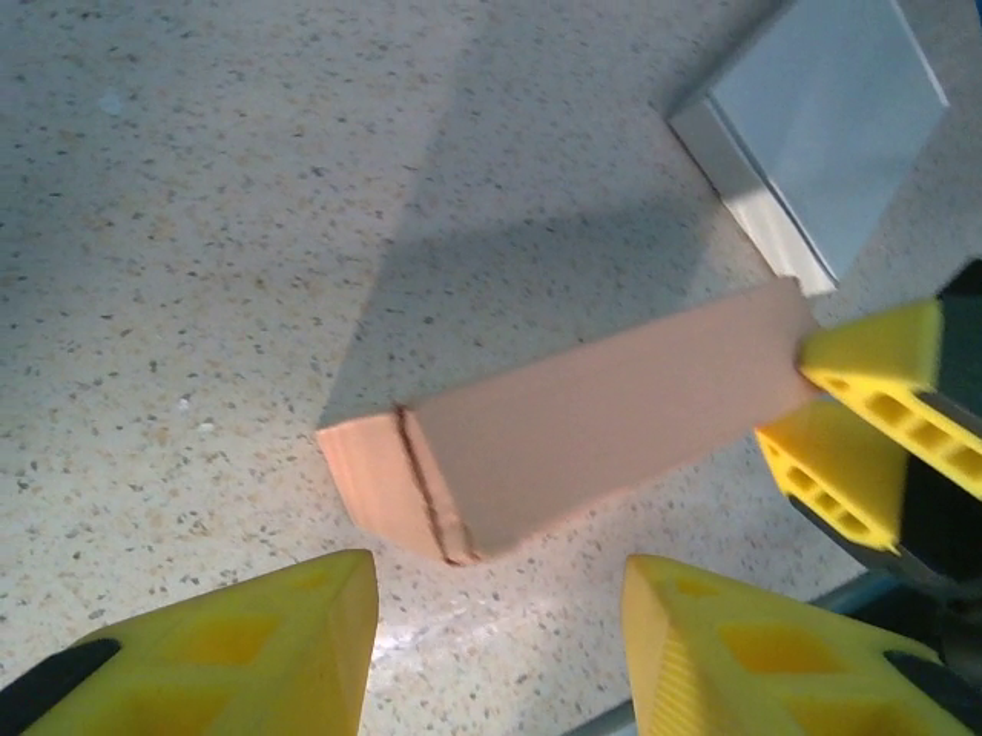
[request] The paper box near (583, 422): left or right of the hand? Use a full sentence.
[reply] Relative to my fingers, the paper box near (583, 422) is on my right.
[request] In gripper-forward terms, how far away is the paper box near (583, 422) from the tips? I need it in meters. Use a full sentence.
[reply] The forward offset of the paper box near (583, 422) from the gripper's fingertips along the approach axis is 0.062 m.
